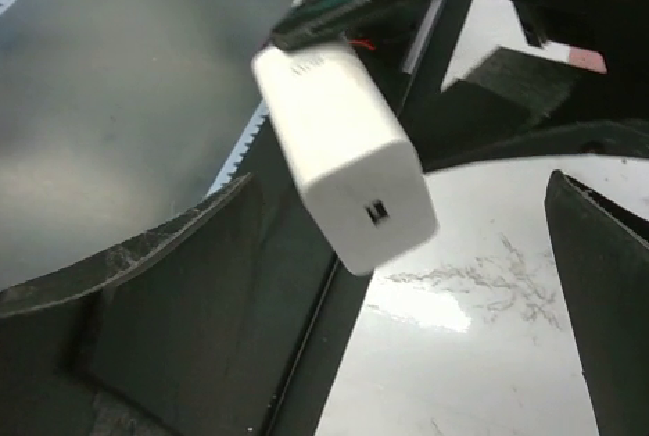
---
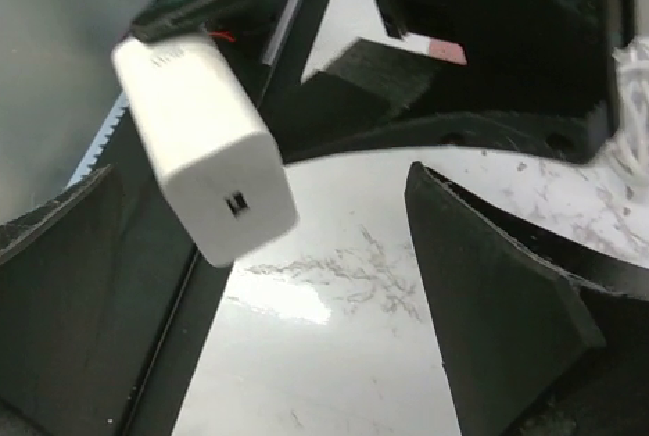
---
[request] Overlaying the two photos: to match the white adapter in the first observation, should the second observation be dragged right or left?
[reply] right
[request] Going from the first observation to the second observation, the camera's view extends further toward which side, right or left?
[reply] right
